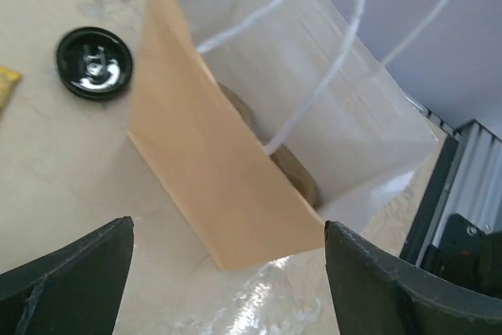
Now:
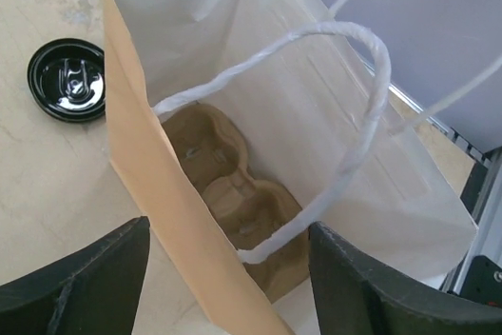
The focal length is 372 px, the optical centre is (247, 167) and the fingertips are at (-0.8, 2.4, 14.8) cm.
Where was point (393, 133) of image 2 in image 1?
[371, 75]
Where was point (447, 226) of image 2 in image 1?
[415, 144]
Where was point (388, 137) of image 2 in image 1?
[368, 79]
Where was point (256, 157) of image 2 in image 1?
[259, 126]
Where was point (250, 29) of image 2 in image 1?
[253, 4]
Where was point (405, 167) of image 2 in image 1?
[382, 103]
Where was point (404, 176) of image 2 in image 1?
[381, 111]
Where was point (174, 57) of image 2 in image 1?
[195, 27]
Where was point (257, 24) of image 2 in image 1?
[260, 1]
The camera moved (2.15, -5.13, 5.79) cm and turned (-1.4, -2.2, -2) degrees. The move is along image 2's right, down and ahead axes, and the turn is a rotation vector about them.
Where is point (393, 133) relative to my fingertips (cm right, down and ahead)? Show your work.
In image 1: (371, 75)
Lens distortion: small
Corrected for the turn = (371, 75) rotated by (1.4, 2.2, 2) degrees = (391, 69)
Disparity in y = 69 - 133 = -64 px
Pixels from centre = 69 - 167 = -98 px
Depth = (focal length * move down - pixels from centre * move ahead) / disparity = (372 * (-5.13) - (-98) * 5.79) / (-64) = (-1908.36 - (-567.42)) / (-64) = -1340.94 / (-64) = 21.0 cm
Right of the camera = (x - centre x) * depth / focal length = (393 - 247) * 21.0 / 372 = 8.2 cm
Down from the camera = (y - centre y) * depth / focal length = (133 - 167) * 21.0 / 372 = -1.9 cm
From the fingertips = (right, down, depth) - fingertips = (8.2, -1.9, 21.0) - (-0.8, 2.4, 14.8) = (9.0, -4.3, 6.2) cm
Would closing now pinch that exact spot? no
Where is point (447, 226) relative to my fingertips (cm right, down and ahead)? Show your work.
In image 1: (415, 144)
Lens distortion: small
Corrected for the turn = (415, 144) rotated by (1.4, 2.2, 2) degrees = (434, 141)
Disparity in y = 141 - 226 = -85 px
Pixels from centre = 141 - 167 = -26 px
Depth = (focal length * move down - pixels from centre * move ahead) / disparity = (372 * (-5.13) - (-26) * 5.79) / (-85) = (-1908.36 - (-150.54)) / (-85) = -1757.82 / (-85) = 20.7 cm
Right of the camera = (x - centre x) * depth / focal length = (447 - 247) * 20.7 / 372 = 11.1 cm
Down from the camera = (y - centre y) * depth / focal length = (226 - 167) * 20.7 / 372 = 3.3 cm
From the fingertips = (right, down, depth) - fingertips = (11.1, 3.3, 20.7) - (-0.8, 2.4, 14.8) = (11.9, 0.9, 5.9) cm
Would closing now pinch that exact spot? no
